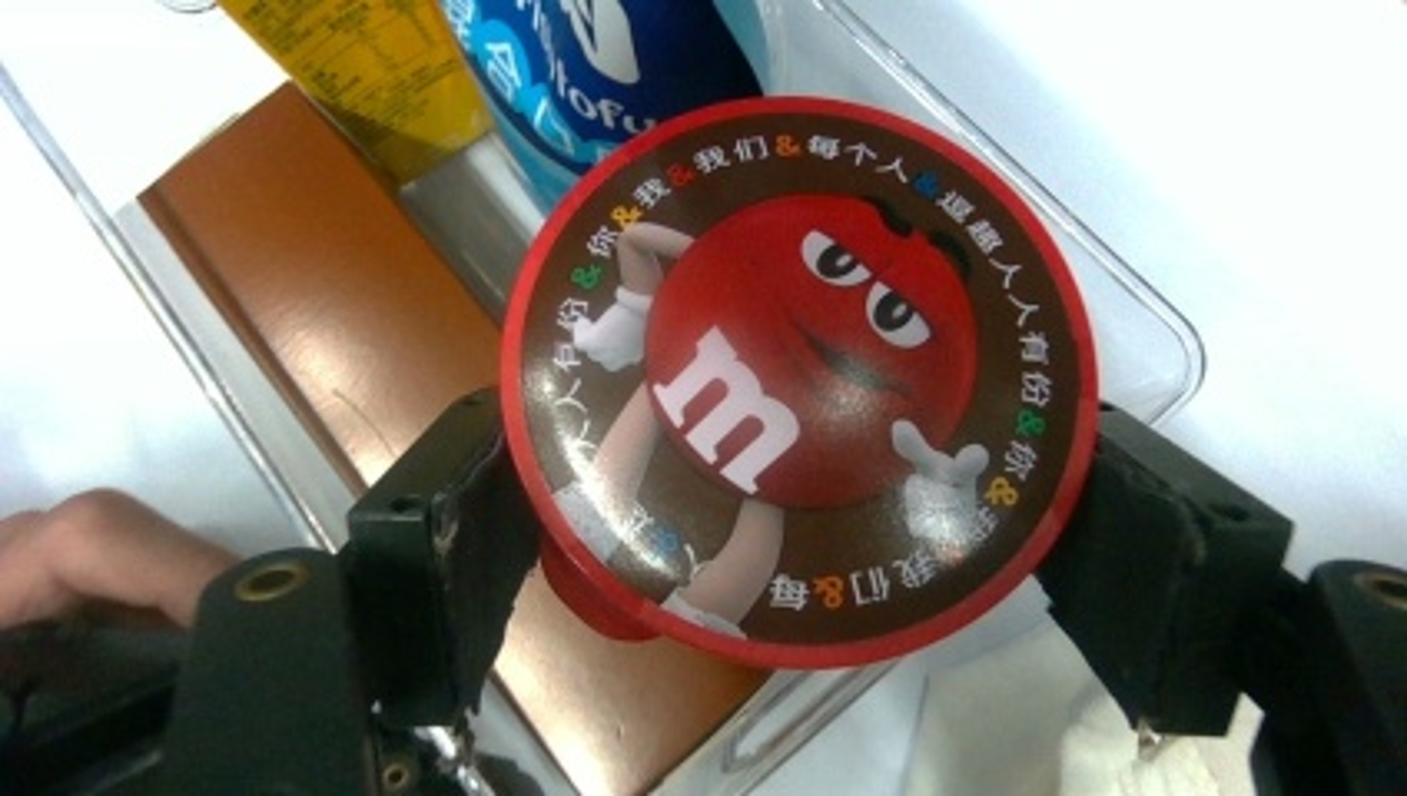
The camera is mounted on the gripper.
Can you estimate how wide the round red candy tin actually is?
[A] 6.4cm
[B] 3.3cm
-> A
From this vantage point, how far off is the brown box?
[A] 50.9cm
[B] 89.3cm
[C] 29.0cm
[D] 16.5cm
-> D
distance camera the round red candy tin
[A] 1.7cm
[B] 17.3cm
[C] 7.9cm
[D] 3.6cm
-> C
